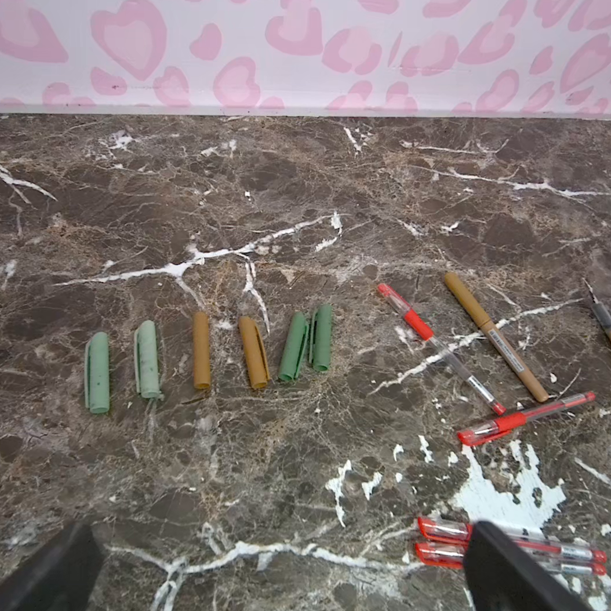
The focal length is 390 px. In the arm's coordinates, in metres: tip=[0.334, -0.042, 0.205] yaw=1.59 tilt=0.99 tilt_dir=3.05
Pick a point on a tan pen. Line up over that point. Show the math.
Tan pen: at (455, 285)
Spot straight below the gripper: (229, 550)
Gap right in the picture ≈ 0.211 m
Gap up in the picture ≈ 0.216 m
Picture right, in the arm's axes = (cos(yaw), sin(yaw)) = (cos(1.59), sin(1.59)) = (-0.019, 1.000)
Picture up, in the arm's axes = (-sin(yaw), cos(yaw)) = (-1.000, -0.019)
Move = gap right × picture right + gap up × picture up = 0.211 × (-0.019, 1.000) + 0.216 × (-1.000, -0.019) = (-0.220, 0.207) m
Goal = tip + move = (0.334, -0.042) + (-0.220, 0.207) = (0.114, 0.165) m
Length of the move = √((-0.220)² + 0.207²) = 0.302 m
Lined up before moving (within 0.02 m)? 0.302 ≥ 0.02, so no
